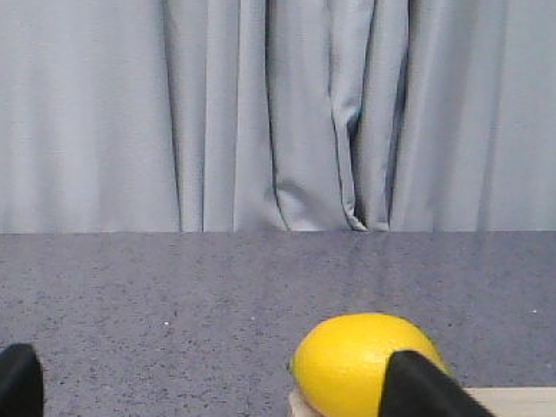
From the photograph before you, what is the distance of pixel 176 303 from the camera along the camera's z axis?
1.970ft

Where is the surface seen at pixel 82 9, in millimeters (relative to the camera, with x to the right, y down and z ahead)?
(-187, -191, 662)

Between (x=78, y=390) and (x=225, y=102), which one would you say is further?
(x=225, y=102)

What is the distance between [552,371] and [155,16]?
46.2cm

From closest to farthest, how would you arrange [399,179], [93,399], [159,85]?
[93,399], [159,85], [399,179]

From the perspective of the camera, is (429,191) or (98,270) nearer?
(98,270)

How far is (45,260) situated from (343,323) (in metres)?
0.355

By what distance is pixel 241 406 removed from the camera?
47.2 centimetres

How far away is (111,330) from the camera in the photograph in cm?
55.2

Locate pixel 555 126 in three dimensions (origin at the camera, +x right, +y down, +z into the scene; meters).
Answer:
(0.298, -0.089, 0.798)

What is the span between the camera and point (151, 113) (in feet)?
2.311

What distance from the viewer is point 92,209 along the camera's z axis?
728mm

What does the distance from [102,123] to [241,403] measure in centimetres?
34.5

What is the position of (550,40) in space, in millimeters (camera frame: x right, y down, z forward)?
(282, -175, 767)

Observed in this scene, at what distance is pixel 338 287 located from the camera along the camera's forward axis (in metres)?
0.653

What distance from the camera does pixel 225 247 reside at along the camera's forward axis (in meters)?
0.722

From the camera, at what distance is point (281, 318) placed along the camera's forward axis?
1.935 feet

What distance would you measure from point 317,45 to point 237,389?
0.353 metres

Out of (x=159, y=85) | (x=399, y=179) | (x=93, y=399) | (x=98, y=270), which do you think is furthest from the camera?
(x=399, y=179)

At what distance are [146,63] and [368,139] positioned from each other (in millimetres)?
241

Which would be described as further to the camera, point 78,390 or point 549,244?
point 549,244

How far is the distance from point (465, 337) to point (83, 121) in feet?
1.340

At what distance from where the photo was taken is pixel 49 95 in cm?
69.2
